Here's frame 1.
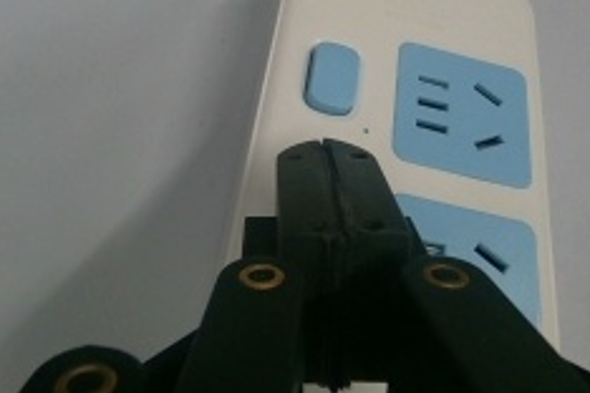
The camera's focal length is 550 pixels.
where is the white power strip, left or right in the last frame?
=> right
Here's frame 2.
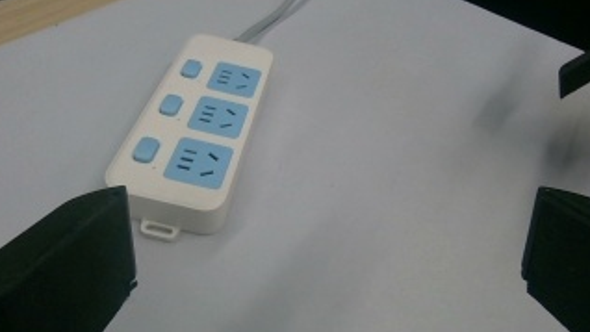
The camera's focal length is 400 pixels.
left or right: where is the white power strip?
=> left
